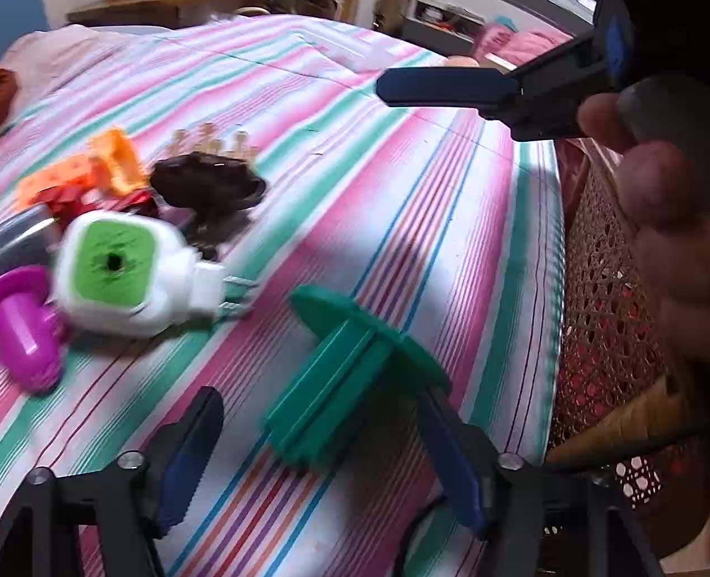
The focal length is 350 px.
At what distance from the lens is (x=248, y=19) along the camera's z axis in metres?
0.456

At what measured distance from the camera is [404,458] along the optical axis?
0.135 meters

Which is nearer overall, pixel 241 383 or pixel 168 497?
pixel 168 497

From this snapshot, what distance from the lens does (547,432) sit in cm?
15.6

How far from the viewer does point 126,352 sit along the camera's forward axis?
0.132 m

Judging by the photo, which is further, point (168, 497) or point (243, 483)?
point (243, 483)

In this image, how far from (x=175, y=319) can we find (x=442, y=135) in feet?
0.915

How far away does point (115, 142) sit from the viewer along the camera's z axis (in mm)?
184

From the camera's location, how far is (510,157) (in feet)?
1.008

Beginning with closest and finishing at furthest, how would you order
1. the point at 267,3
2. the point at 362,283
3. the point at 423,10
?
1. the point at 362,283
2. the point at 267,3
3. the point at 423,10

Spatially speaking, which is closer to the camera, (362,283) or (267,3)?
(362,283)

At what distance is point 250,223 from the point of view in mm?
191

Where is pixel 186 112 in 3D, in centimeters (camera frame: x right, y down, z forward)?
(-14.4, -15.7, 24.9)

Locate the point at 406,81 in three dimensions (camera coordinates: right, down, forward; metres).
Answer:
(0.023, -0.085, 0.123)

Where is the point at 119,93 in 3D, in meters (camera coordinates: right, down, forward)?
(-0.238, -0.208, 0.254)

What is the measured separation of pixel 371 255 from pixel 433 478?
12.1cm

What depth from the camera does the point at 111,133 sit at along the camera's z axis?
18.7cm

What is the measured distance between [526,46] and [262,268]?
1.177 metres

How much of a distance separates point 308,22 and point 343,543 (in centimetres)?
68.4

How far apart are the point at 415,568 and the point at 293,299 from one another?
0.422 ft

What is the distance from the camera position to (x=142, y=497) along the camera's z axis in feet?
0.187

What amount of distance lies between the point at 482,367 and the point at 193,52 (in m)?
0.463

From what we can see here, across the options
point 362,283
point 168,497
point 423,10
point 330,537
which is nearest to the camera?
point 168,497
